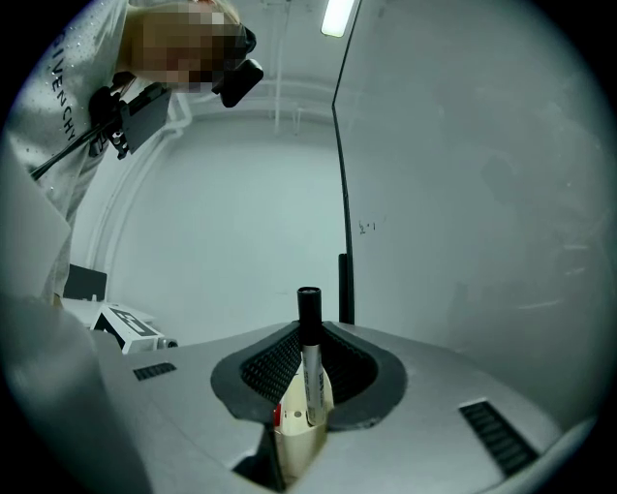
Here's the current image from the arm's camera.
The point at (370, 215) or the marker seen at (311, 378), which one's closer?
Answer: The marker seen at (311, 378)
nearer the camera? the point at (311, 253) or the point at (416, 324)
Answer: The point at (416, 324)
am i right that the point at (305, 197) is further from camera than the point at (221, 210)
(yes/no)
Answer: Yes
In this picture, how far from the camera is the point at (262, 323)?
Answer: 43.0 inches
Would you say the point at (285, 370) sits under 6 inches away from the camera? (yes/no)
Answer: Yes
